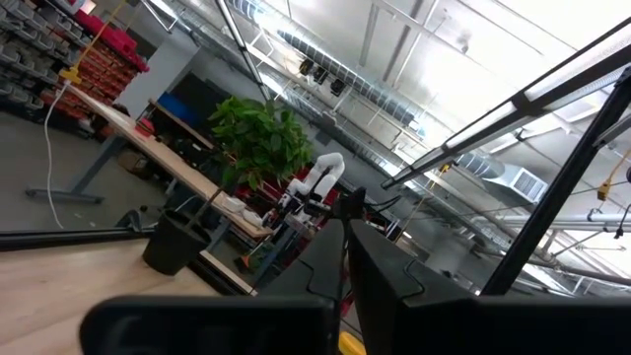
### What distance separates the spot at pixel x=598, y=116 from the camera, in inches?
29.3

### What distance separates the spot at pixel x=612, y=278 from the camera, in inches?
122.0

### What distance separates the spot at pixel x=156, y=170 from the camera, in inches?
164.6

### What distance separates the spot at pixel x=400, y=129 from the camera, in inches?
180.9

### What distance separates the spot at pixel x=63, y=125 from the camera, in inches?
139.3

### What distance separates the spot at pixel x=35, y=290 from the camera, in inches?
15.2

